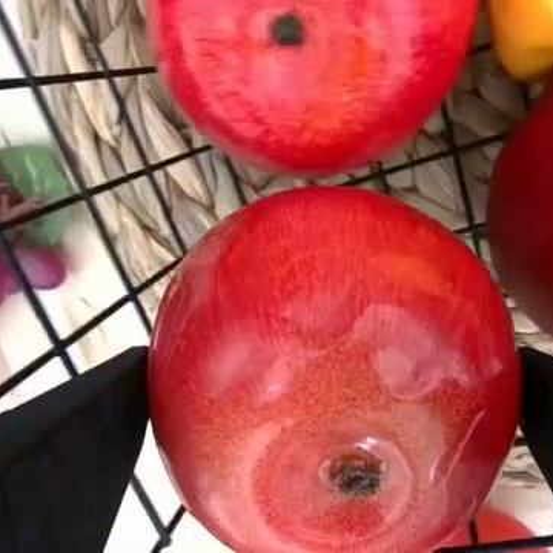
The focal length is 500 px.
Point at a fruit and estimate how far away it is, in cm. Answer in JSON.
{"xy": [332, 381], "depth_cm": 7.8}
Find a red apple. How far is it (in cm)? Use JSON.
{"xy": [309, 82], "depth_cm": 9.7}
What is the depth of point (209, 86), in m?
0.101
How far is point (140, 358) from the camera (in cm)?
9.8
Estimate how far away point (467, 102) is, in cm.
16.6
